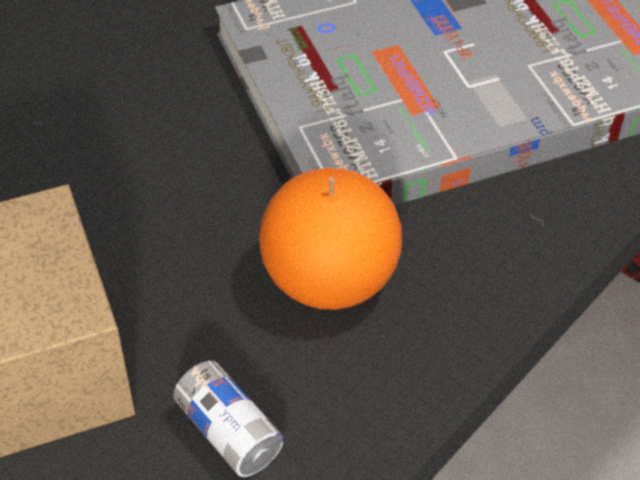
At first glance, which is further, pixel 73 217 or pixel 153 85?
pixel 153 85

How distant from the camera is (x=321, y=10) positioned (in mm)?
727

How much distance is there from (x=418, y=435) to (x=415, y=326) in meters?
0.063

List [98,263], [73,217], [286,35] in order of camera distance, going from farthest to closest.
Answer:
[286,35] → [98,263] → [73,217]

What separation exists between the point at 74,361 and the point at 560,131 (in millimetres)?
299

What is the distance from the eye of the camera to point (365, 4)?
2.399ft

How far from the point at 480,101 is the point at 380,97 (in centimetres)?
5.6

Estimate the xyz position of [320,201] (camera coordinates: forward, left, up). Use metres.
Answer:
(0.568, 0.000, 0.018)

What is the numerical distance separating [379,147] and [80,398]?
216 millimetres

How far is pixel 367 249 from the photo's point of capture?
56.5 cm

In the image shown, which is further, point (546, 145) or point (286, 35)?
point (286, 35)

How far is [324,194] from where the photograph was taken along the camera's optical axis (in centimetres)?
57.1

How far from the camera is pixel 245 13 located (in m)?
0.725

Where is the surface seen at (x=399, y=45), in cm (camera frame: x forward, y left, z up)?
(70.7, -4.7, 11.4)

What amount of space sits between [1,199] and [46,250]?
12.7 cm

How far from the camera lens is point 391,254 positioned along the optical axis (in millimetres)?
578

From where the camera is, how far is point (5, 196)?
0.656 metres

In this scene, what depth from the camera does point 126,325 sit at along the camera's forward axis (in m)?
0.600

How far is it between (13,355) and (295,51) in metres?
0.278

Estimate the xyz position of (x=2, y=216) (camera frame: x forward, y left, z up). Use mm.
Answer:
(554, 146, 11)

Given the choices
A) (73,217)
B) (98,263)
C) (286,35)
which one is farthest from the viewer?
(286,35)

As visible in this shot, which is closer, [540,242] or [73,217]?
[73,217]

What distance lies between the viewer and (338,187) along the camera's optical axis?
0.574 m
